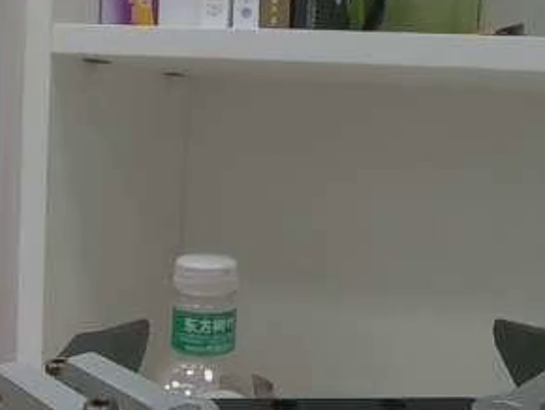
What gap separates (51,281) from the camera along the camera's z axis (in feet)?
1.550

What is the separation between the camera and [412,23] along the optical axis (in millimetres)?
500

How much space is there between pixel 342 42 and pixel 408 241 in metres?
0.279

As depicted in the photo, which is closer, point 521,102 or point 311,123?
point 521,102

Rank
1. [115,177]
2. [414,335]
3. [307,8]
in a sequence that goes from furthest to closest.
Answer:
1. [414,335]
2. [115,177]
3. [307,8]

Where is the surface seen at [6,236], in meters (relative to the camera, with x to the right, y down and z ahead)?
(-0.269, 0.030, 0.753)

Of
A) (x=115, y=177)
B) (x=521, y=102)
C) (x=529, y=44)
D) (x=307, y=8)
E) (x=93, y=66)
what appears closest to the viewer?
(x=529, y=44)

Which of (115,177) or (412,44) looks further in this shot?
(115,177)

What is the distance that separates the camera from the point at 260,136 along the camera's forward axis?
2.172 feet

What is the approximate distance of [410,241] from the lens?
0.640m

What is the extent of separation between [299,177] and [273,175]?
0.079ft

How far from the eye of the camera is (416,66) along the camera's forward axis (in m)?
0.395

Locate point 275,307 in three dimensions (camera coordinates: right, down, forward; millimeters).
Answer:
(3, 92, 676)

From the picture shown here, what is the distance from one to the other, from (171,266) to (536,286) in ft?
1.036

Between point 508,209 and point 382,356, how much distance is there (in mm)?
168

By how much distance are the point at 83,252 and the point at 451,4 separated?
30.1 centimetres

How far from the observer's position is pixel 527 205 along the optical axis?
613mm

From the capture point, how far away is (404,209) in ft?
2.095

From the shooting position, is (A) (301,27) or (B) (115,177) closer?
(A) (301,27)

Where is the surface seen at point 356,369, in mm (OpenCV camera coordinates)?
(74, 145, 664)

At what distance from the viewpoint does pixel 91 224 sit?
515 millimetres

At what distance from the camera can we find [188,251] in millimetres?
691

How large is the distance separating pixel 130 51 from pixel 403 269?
1.064ft
